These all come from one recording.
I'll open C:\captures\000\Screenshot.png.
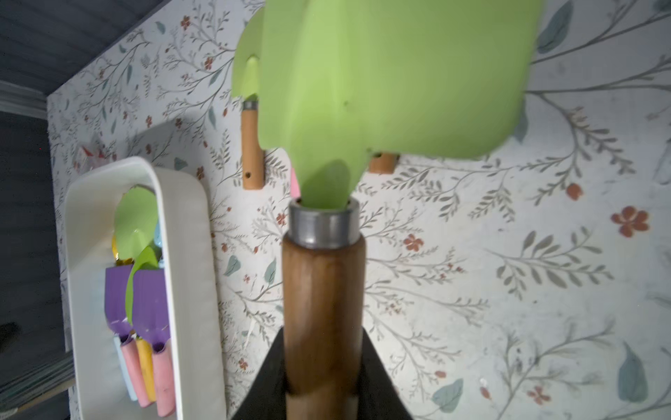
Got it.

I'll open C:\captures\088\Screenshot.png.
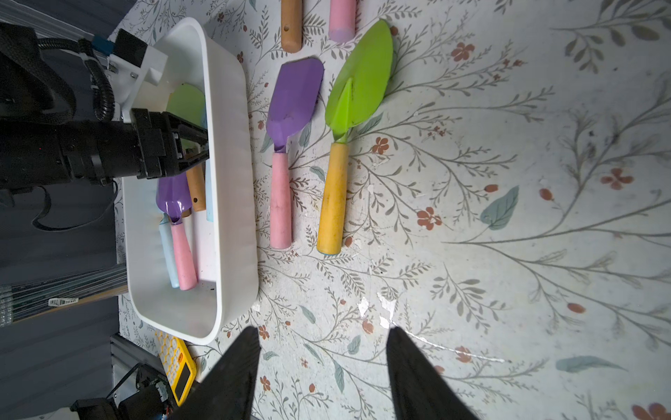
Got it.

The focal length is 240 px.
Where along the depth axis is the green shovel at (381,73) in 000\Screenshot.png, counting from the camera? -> 57 millimeters
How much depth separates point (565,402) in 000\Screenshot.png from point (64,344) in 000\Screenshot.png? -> 422 millimeters
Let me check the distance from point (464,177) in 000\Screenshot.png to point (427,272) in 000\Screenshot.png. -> 77 millimeters
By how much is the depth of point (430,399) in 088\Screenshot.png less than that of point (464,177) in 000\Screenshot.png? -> 123 millimeters
